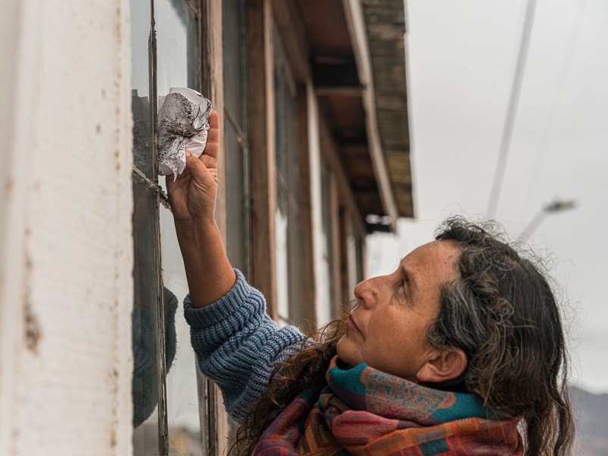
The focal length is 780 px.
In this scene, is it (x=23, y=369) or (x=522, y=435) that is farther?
(x=522, y=435)

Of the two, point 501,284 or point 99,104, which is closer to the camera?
point 99,104

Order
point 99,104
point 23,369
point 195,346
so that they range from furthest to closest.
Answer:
point 195,346 > point 99,104 > point 23,369

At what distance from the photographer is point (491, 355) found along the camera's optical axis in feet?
4.88

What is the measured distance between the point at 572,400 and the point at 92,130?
1.35 metres

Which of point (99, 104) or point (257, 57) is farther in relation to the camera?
point (257, 57)

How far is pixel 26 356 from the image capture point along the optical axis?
2.17 ft

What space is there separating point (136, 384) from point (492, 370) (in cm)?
66

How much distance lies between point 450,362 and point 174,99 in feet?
2.47

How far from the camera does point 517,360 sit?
149cm

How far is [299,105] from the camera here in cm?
459

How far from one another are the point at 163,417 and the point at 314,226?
9.86 ft

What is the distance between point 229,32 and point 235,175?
51 centimetres

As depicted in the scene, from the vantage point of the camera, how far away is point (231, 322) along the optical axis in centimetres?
172

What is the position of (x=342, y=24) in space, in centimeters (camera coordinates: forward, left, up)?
(431, -21, 112)

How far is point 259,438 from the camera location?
1673 millimetres

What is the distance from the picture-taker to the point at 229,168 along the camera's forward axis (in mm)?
2586

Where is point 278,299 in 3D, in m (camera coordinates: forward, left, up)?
(3.40, 0.11, -0.31)

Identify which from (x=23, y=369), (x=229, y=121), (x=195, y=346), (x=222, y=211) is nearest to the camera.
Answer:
(x=23, y=369)

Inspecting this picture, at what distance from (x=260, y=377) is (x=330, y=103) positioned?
396 cm

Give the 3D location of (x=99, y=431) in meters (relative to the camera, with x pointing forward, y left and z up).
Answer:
(0.80, 0.21, -0.21)

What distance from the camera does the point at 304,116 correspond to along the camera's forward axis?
4.59 meters

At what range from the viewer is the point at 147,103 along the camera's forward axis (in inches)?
63.9
